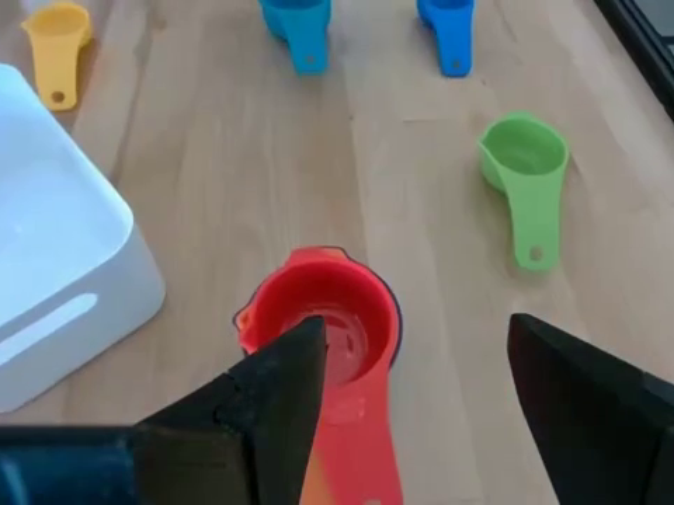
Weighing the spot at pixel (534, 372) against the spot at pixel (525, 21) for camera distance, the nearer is the spot at pixel (534, 372).
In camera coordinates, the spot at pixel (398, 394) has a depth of 0.276 m.
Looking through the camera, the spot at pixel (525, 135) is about 0.361 m away.
